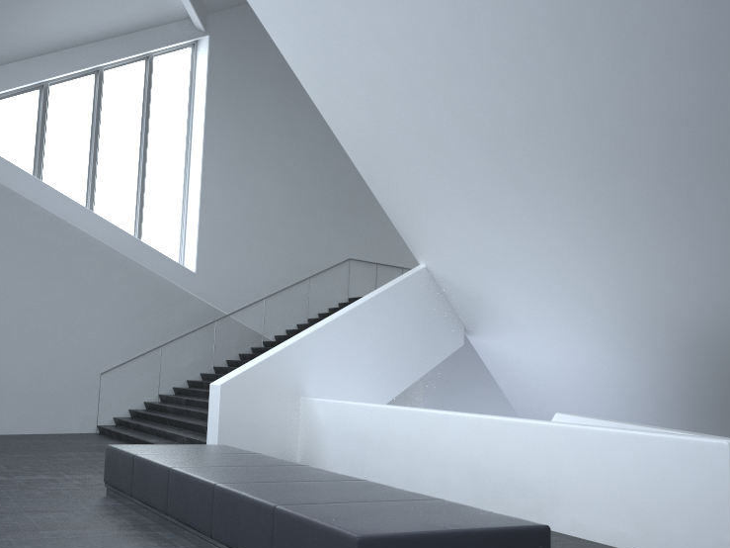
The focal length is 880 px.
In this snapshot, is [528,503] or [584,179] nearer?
[528,503]

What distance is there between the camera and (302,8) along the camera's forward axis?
12670 mm

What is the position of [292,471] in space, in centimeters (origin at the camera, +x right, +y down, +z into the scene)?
(-68, 186, 824)

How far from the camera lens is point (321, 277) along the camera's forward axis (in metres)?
23.6

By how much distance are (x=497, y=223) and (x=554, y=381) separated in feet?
16.7

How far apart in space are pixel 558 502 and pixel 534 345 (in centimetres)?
778

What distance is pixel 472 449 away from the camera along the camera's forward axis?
10311 millimetres

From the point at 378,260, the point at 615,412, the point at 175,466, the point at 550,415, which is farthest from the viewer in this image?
the point at 378,260

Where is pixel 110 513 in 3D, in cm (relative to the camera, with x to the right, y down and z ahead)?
(-257, 241, 871)

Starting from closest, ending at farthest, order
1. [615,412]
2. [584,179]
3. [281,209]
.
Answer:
[584,179], [615,412], [281,209]

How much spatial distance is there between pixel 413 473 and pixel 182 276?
416 inches

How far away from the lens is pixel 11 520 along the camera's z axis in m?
8.07

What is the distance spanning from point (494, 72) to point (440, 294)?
26.9 feet

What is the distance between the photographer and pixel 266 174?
73.4ft

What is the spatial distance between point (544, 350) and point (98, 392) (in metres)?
9.38

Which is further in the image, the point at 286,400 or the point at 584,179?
the point at 286,400

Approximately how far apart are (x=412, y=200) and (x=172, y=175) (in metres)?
7.91

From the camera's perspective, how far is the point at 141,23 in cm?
1958

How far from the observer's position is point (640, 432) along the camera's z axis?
27.1 feet

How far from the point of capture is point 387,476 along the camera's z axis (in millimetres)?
11822

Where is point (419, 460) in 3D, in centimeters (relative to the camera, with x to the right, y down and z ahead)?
(69, 237, 1122)

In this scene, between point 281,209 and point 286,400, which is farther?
point 281,209

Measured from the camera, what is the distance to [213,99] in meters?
21.3
